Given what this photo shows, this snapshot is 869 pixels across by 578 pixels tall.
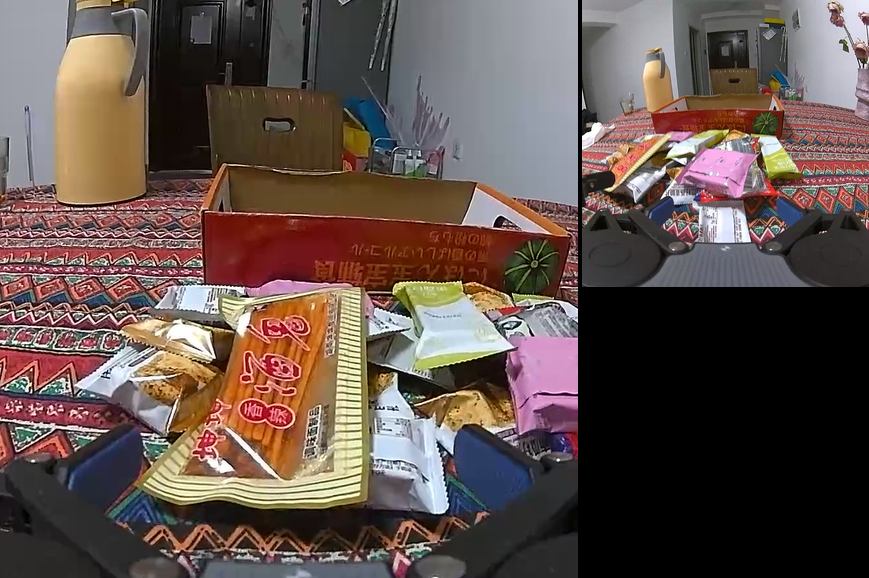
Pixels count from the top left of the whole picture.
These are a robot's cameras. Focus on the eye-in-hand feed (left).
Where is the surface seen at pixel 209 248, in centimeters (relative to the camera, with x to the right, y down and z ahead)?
(-6.1, -3.1, 37.4)

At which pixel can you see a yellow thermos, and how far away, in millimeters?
(102, 101), 597 millimeters

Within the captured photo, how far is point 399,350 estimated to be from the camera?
28.5cm

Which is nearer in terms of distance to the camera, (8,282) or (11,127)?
(8,282)

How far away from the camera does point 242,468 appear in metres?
0.192

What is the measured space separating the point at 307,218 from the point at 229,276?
0.076 meters

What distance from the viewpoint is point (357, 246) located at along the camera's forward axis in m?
0.378

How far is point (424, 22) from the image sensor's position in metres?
2.292

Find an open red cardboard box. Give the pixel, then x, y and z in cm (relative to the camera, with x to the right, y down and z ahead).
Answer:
(373, 258), at (6.6, -2.4, 38.2)

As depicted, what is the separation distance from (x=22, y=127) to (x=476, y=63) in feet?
8.004

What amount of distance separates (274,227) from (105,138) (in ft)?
1.265

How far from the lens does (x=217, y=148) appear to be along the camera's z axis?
123.2 cm

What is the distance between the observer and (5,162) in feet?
2.062

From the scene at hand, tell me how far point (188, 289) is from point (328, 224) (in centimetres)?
11.7

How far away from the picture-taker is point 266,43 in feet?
14.422

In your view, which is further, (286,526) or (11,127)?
(11,127)

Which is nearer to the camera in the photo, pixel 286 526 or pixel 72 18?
pixel 286 526

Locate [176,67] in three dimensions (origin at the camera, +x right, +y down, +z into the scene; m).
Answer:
(-1.111, -2.200, 4.415)

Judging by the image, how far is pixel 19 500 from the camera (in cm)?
7.6
